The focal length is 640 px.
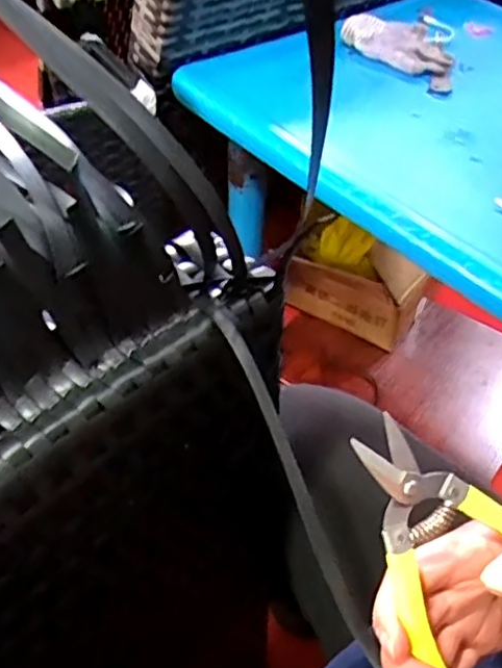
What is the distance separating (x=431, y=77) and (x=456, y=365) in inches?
21.17

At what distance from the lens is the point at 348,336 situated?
1375 millimetres

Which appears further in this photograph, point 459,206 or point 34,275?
point 459,206

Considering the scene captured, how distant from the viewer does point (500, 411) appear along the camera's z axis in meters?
1.210

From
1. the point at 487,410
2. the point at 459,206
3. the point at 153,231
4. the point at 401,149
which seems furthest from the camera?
the point at 487,410

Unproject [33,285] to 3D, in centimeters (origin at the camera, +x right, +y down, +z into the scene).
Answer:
(-8.5, -1.7, 26.5)

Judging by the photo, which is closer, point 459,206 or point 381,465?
point 381,465

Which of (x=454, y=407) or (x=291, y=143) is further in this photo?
(x=454, y=407)

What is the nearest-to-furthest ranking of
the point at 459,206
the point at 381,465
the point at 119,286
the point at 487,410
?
the point at 381,465 → the point at 119,286 → the point at 459,206 → the point at 487,410

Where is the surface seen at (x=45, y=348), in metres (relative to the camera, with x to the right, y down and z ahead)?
(-0.086, 0.008, 0.279)

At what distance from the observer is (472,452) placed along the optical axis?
3.761 feet

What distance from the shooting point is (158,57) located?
3.141 ft

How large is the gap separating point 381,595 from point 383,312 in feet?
3.396

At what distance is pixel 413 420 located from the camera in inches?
46.65

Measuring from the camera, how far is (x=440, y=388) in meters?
1.245

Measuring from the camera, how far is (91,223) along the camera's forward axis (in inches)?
10.56

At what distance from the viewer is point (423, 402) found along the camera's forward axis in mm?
1215

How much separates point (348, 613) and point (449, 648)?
0.055 meters

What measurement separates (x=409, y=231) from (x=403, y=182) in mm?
101

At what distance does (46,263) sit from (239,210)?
3.014 feet

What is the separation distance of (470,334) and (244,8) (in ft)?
2.362

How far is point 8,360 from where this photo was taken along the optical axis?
26.7cm

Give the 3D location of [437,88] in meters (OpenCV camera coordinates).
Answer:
(0.273, -0.346, 0.986)
